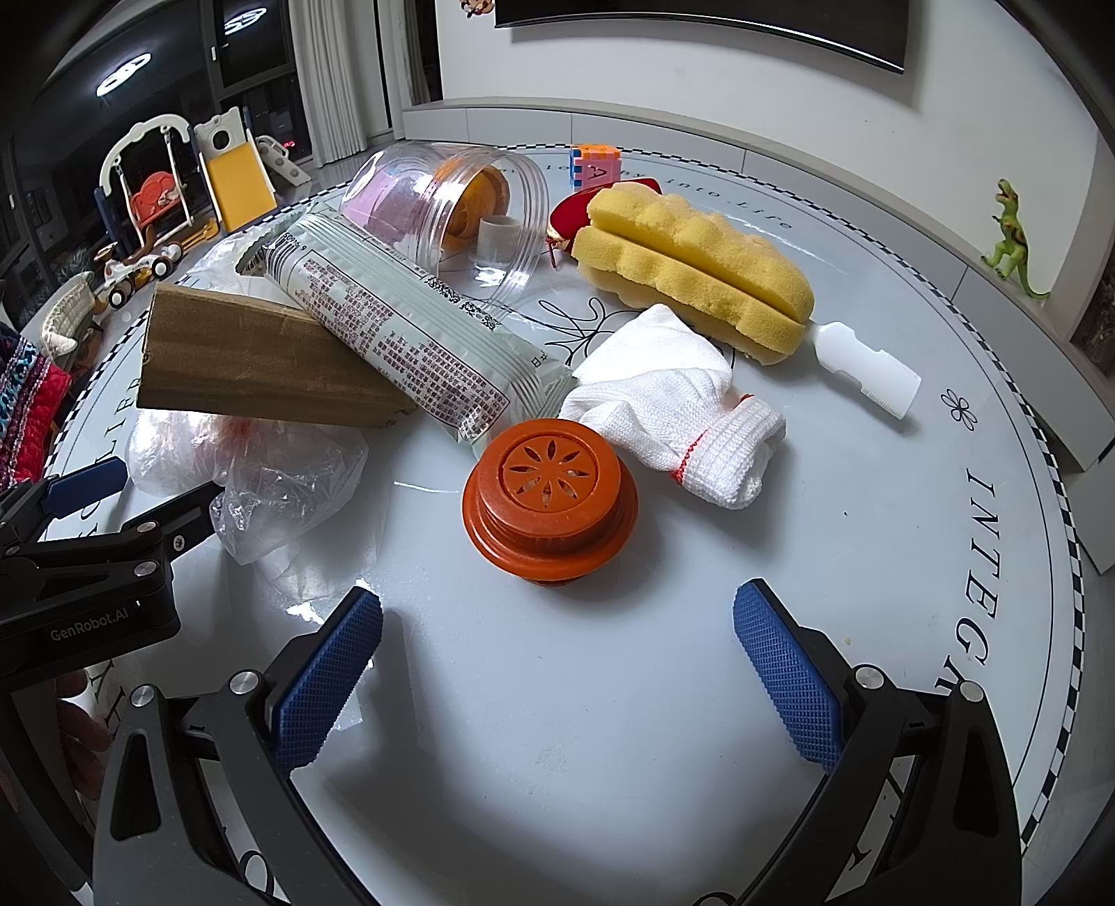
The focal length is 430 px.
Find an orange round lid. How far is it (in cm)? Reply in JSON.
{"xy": [551, 501], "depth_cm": 9.4}
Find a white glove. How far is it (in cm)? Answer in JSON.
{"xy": [656, 385], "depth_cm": 11.4}
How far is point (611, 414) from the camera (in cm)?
10.7
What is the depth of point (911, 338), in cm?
19.5
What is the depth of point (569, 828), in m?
0.076
